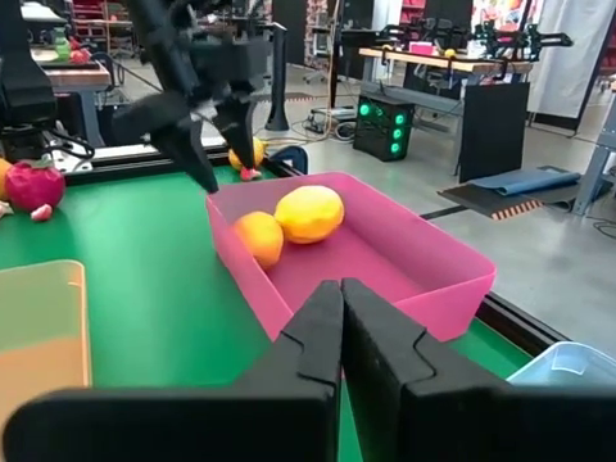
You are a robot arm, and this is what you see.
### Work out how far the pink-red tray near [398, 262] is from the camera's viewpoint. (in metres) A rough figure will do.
About 0.45 metres from the camera.

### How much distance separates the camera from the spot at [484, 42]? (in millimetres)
It's 3325 millimetres away.

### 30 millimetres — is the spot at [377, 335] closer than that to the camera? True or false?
false

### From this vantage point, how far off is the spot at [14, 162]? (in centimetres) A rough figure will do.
It's roughly 55 centimetres from the lens.

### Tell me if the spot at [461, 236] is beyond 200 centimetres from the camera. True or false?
true

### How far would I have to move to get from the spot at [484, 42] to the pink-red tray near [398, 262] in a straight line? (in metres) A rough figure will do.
Roughly 3.50 metres.

